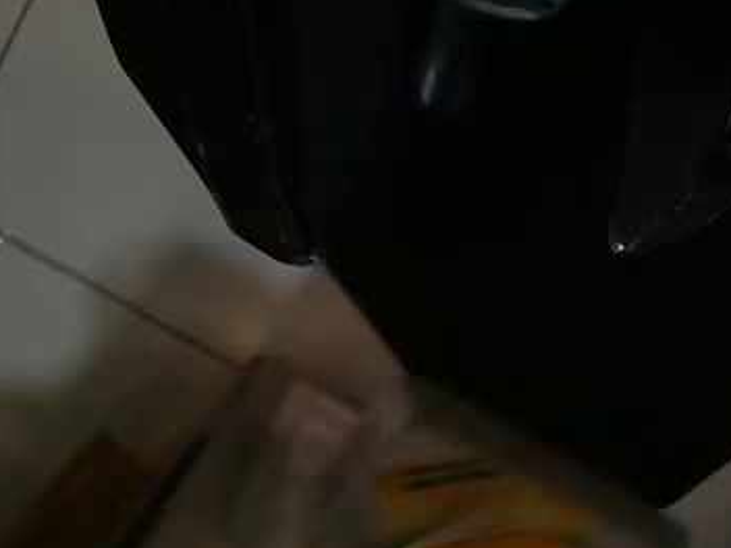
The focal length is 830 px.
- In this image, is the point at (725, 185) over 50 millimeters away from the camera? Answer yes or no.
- Yes.
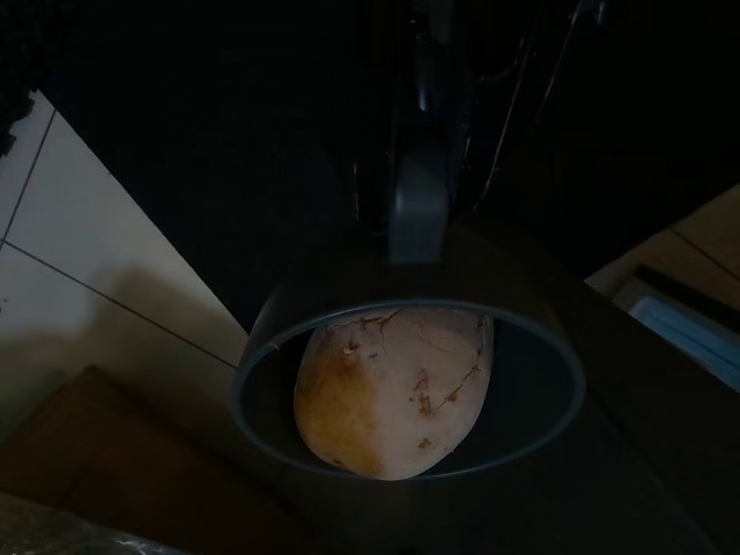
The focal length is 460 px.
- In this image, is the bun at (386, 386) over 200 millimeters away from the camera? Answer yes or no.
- No.
